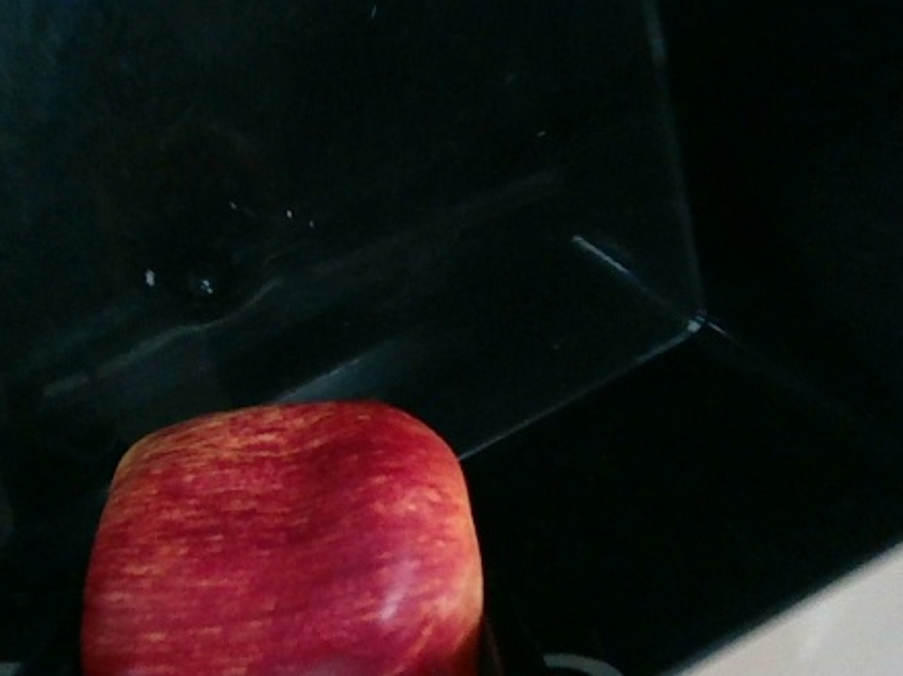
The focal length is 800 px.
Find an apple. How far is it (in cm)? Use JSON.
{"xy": [286, 594], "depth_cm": 11.9}
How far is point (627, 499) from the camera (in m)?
0.263
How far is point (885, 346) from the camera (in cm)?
23.3
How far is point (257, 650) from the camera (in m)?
0.116
